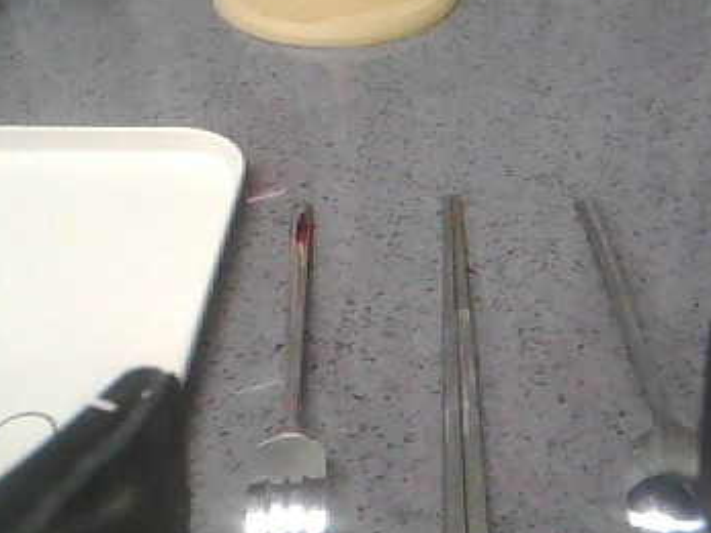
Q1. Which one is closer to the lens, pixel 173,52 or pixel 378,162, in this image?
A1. pixel 378,162

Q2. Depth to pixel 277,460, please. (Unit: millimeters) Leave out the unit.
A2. 331

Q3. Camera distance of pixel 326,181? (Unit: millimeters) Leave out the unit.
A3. 456

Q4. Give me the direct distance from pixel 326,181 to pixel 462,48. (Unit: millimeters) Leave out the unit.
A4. 141

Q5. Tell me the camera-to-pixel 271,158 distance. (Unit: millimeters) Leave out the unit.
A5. 472

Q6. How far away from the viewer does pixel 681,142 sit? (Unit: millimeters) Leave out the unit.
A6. 467

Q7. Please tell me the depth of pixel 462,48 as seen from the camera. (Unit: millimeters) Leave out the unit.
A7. 546

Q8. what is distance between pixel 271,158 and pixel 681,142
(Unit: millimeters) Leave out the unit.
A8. 194

